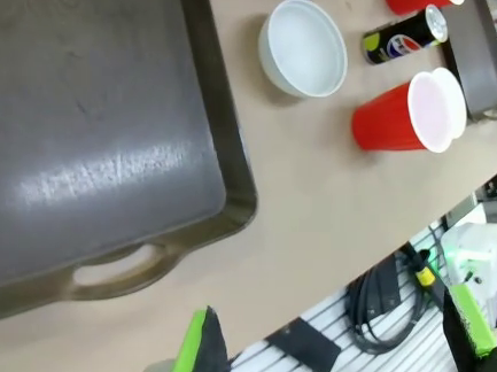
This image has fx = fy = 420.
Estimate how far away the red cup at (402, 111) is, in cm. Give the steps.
Actual span ≈ 8.1 cm
Edges: (402, 85), (402, 149)
Apparent span = 149 − 85 = 64 px
Depth = focal length × actual span / apparent span = 420 × 8.1 / 64 = 53.2 cm
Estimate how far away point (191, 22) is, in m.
0.407
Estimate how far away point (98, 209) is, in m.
0.319
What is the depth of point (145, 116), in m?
0.368
